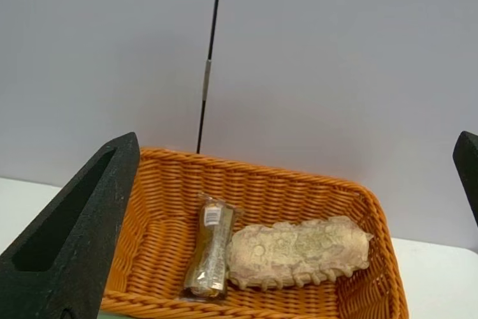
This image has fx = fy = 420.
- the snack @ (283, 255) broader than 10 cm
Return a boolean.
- False
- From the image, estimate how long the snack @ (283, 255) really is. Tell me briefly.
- Roughly 14.3 cm at its longest.
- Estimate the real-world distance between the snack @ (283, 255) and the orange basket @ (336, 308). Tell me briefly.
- Close to 8.4 cm.
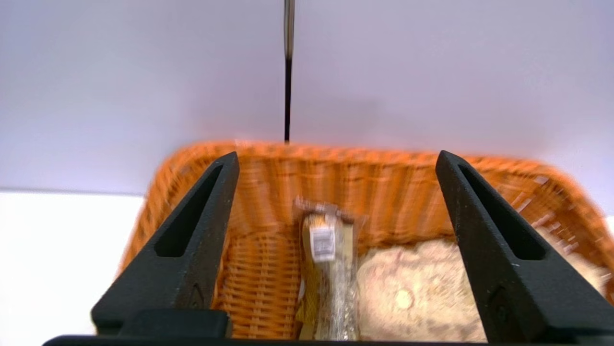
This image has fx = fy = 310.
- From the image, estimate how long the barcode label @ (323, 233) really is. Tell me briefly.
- Roughly 2.4 cm at its longest.
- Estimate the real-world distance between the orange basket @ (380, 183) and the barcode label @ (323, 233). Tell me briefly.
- Close to 5.8 cm.
